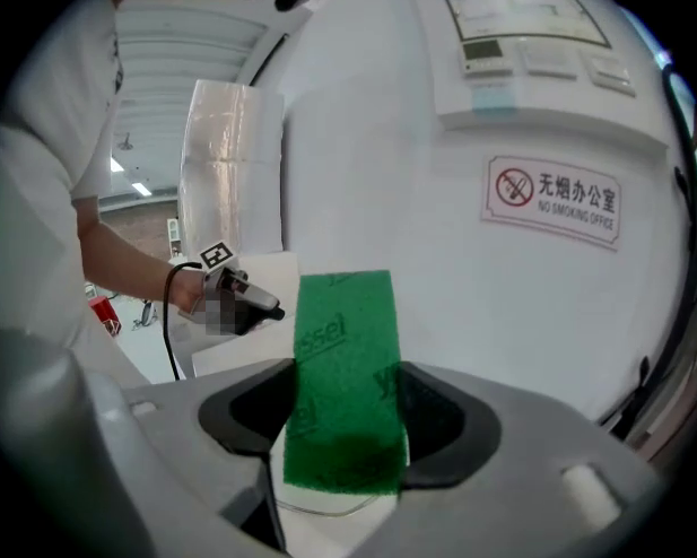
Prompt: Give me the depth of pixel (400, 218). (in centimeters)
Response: I'd estimate 36.4 centimeters.

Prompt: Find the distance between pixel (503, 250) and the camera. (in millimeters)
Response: Looks like 234 millimeters.

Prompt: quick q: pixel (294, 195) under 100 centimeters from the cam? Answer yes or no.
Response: Yes.

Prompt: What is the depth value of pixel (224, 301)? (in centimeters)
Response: About 27.7 centimeters from the camera.

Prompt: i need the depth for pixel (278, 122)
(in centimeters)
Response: 52.7 centimeters, roughly.

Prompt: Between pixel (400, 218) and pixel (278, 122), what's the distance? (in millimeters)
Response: It's about 681 millimeters.

